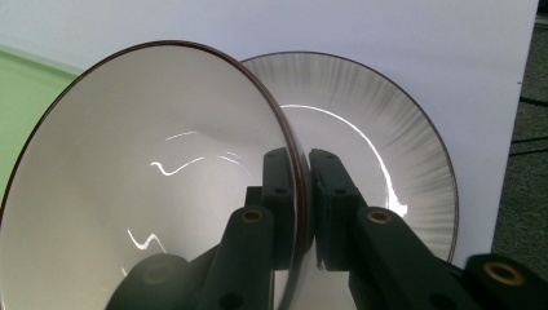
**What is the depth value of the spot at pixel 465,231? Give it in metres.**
Approximately 0.153 metres

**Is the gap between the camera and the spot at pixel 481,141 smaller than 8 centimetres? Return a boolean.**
False

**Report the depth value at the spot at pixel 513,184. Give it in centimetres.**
Approximately 85.0 centimetres

